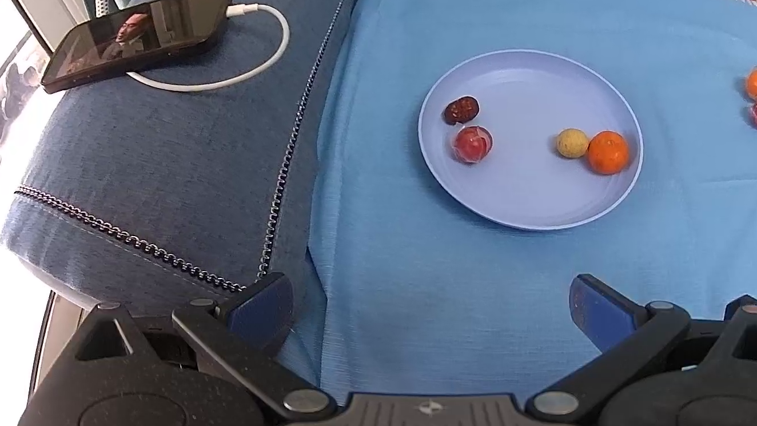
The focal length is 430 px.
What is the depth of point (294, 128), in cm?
34.5
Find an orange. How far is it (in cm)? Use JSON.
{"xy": [608, 152], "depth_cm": 34.0}
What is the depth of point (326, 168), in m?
0.362
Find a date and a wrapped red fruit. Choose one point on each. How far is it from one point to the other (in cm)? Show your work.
Date: at (461, 110), depth ≈ 38.1 cm
Wrapped red fruit: at (472, 144), depth ≈ 35.2 cm
Difference across the image ≈ 3.4 cm
Depth difference = 38.1 - 35.2 = 2.9 cm
Distance = √(difference across the image² + depth difference²) = √(3.4² + 2.9²) = 4.5 cm
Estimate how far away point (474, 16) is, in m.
0.492
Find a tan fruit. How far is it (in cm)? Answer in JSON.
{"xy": [572, 143], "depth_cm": 35.3}
